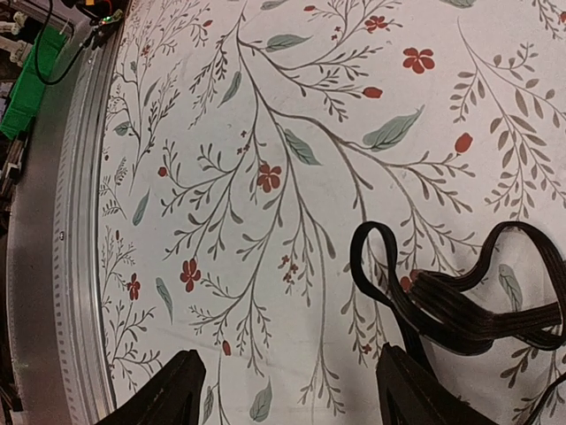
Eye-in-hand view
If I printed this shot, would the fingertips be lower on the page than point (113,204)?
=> Yes.
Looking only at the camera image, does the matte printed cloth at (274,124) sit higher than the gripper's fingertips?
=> Yes.
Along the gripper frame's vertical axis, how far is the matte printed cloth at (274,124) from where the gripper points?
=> You'd move 62 millimetres up.
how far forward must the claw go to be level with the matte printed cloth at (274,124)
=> Still 100 millimetres.
